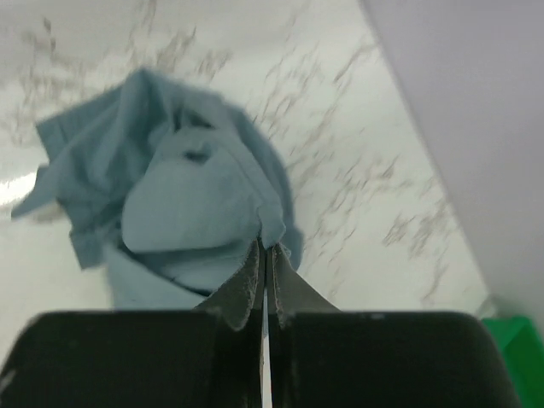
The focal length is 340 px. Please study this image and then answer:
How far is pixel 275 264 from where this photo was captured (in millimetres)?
116

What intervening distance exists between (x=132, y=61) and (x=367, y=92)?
30.6 centimetres

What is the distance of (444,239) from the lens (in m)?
0.492

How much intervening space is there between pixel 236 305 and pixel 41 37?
1.288 feet

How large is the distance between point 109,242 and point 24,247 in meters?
0.086

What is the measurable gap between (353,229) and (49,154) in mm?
357

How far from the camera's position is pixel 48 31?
339 mm

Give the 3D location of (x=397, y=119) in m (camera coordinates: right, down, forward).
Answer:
(0.182, -0.123, 0.483)

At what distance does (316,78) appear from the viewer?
443mm

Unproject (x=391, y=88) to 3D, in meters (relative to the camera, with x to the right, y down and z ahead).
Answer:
(0.174, -0.169, 0.485)

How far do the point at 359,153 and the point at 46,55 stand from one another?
0.377 metres

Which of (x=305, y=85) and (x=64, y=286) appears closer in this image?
(x=64, y=286)

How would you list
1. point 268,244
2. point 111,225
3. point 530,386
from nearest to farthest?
point 268,244, point 111,225, point 530,386

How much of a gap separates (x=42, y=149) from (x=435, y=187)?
0.502m

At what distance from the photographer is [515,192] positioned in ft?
1.348

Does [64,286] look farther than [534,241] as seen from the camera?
No

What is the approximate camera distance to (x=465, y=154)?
1.460ft

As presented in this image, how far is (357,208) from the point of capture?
1.462 ft

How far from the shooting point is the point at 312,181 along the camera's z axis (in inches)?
16.78

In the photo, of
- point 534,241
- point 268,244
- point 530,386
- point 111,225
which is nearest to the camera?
point 268,244

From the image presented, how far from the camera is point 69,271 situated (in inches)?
12.84

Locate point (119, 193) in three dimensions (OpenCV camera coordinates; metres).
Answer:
(-0.148, -0.010, 0.321)

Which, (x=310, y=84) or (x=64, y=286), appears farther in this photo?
(x=310, y=84)
